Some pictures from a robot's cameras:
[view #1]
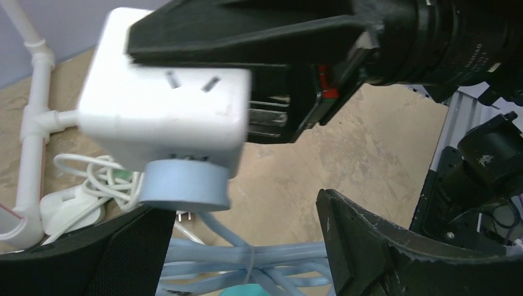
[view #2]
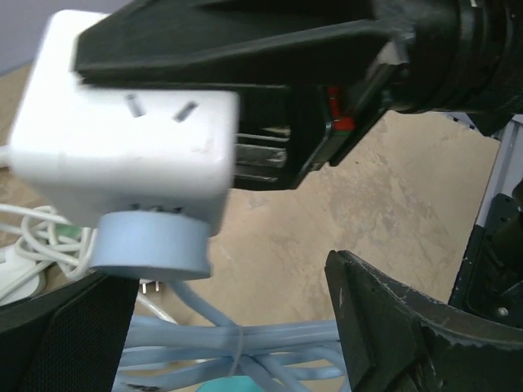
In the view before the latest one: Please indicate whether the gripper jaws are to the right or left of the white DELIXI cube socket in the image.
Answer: right
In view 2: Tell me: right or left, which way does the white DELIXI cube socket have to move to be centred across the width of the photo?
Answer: right
